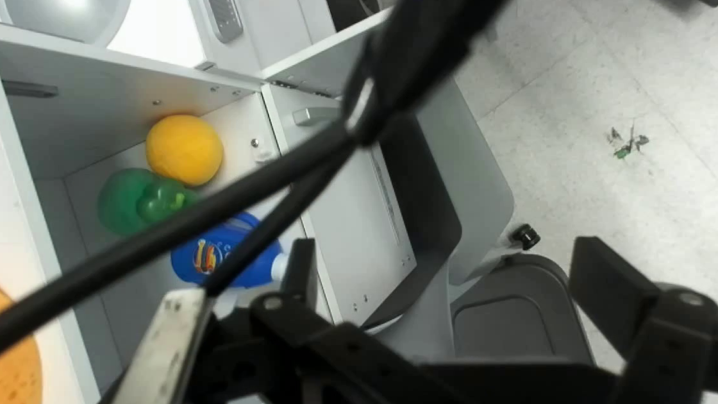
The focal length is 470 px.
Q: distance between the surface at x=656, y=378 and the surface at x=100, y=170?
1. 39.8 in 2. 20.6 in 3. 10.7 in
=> 2. 20.6 in
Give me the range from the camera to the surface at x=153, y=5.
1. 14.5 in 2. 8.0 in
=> 1. 14.5 in
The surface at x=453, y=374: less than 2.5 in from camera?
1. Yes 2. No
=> 2. No
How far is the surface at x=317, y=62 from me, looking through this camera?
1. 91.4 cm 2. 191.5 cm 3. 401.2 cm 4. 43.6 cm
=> 4. 43.6 cm
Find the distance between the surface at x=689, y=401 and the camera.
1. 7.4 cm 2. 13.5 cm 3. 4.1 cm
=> 1. 7.4 cm
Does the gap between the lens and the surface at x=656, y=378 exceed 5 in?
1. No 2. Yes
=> 1. No
